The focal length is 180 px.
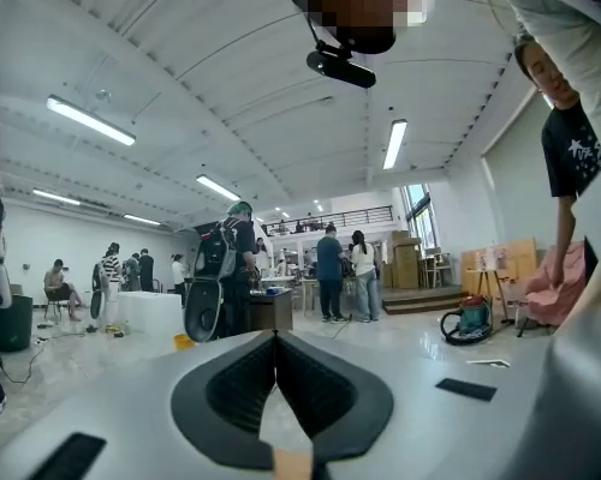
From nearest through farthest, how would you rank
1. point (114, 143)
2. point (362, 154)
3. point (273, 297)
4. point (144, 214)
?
point (273, 297)
point (114, 143)
point (362, 154)
point (144, 214)

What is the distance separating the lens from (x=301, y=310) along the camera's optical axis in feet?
13.193

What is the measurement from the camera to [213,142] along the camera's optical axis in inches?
90.71

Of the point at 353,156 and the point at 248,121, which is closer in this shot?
the point at 248,121

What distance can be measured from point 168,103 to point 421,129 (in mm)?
3521

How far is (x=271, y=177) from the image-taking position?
11.422 ft

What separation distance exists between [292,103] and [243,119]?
0.660 m

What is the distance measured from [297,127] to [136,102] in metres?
2.082

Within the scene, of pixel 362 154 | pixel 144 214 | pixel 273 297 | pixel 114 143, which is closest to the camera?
pixel 273 297

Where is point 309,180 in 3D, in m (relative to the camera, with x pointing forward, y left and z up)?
(3.959, -0.217, 1.321)

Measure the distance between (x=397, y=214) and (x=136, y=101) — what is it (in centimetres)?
600.2

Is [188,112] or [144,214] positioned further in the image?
[144,214]

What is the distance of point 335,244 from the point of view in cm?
309.7

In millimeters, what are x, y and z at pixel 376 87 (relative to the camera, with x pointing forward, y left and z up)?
(1609, -885, 1654)

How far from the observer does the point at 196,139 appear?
2.166m

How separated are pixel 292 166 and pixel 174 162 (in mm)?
2140

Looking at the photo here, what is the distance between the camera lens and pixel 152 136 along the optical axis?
1.827m

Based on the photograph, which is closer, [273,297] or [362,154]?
[273,297]

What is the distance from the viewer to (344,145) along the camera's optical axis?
2.832 metres

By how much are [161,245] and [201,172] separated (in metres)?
2.957

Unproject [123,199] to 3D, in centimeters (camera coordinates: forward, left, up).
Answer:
(315.7, 428.5, 103.1)

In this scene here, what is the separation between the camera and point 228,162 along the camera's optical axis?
288.4 cm

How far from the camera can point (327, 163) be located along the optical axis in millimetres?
3347
